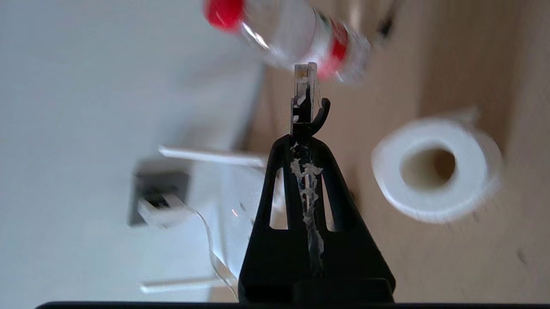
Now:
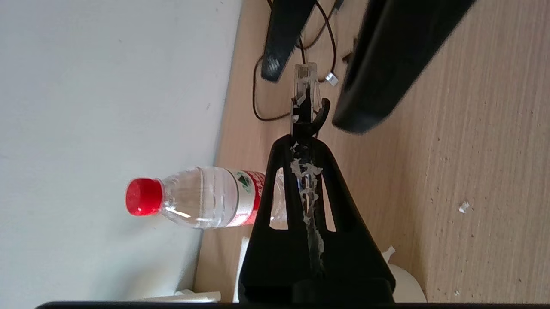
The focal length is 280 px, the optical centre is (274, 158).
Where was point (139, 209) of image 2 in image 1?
[217, 15]
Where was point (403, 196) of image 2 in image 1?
[506, 50]
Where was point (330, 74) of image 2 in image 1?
out of view
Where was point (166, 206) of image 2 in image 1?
[243, 20]
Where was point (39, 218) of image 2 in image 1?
[107, 52]
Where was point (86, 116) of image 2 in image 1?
out of view
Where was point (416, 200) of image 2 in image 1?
[523, 53]
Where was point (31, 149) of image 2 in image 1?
out of view
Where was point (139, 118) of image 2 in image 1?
out of view
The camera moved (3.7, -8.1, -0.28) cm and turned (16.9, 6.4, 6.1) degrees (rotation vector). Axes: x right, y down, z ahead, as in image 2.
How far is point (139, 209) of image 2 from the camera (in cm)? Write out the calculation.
Match in image 1: (217, 15)
Lens distortion: small
With the camera's turn undone = (217, 15) rotated by (-16.9, -6.4, -6.1) degrees = (181, 113)
Shift in y = 113 − 209 = -96 px
Pixels from centre = 113 − 158 = -45 px
Depth = (focal length × move down − pixels from centre × move ahead) / shift = (280 × (-8.1) − (-45) × (-0.28)) / (-96) = (-2268 − 12.6) / (-96) = -2280.6 / (-96) = 23.8 cm
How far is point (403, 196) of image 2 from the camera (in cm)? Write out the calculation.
Match in image 1: (506, 50)
Lens distortion: small
With the camera's turn undone = (506, 50) rotated by (-16.9, -6.4, -6.1) degrees = (437, 123)
Shift in y = 123 − 196 = -73 px
Pixels from centre = 123 − 158 = -35 px
Depth = (focal length × move down − pixels from centre × move ahead) / shift = (280 × (-8.1) − (-35) × (-0.28)) / (-73) = (-2268 − 9.8) / (-73) = -2277.8 / (-73) = 31.2 cm
